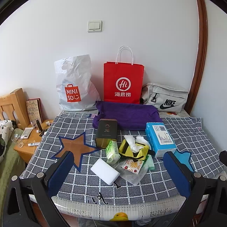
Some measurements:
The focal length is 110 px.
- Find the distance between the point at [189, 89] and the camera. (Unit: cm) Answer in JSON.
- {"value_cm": 74.4}
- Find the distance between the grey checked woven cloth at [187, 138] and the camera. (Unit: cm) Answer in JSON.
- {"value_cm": 45.1}
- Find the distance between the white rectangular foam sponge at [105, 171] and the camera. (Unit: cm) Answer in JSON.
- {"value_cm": 28.5}
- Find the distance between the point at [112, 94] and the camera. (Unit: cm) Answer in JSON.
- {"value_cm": 64.4}
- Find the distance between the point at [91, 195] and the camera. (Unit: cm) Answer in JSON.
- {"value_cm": 24.0}
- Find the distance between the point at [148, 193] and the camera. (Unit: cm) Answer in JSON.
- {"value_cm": 25.0}
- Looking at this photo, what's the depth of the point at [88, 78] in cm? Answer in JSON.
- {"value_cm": 51.9}
